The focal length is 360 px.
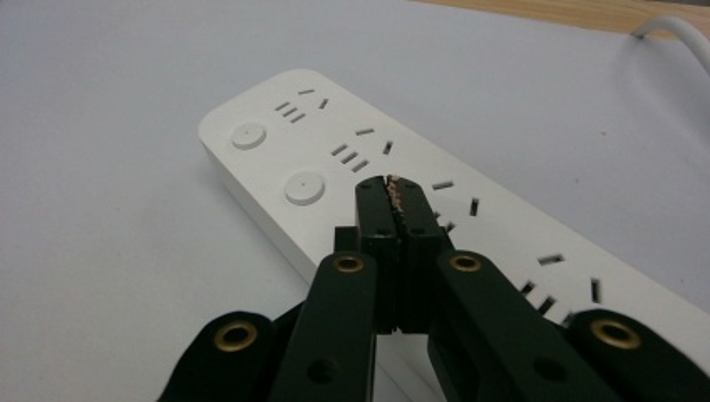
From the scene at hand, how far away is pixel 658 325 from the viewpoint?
96mm

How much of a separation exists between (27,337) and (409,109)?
211mm

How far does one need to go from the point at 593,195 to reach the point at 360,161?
0.354 ft

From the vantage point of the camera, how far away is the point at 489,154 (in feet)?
0.612

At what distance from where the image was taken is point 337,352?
54 millimetres

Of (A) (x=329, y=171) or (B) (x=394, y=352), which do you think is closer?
(B) (x=394, y=352)

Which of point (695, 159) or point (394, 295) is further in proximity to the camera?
point (695, 159)

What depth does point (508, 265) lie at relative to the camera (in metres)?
0.111

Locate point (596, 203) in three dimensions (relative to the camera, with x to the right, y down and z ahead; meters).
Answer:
(0.108, 0.001, 0.161)

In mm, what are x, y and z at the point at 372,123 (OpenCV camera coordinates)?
(8, -35, 161)

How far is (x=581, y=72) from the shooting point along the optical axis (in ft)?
0.728

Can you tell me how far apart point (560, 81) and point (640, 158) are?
71mm

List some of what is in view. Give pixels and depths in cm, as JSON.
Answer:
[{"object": "strip", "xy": [285, 133], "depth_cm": 16.2}]

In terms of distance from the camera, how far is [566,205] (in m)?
0.161

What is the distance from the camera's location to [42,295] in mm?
158

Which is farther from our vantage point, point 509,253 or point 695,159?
point 695,159

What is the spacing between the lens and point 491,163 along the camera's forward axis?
182mm
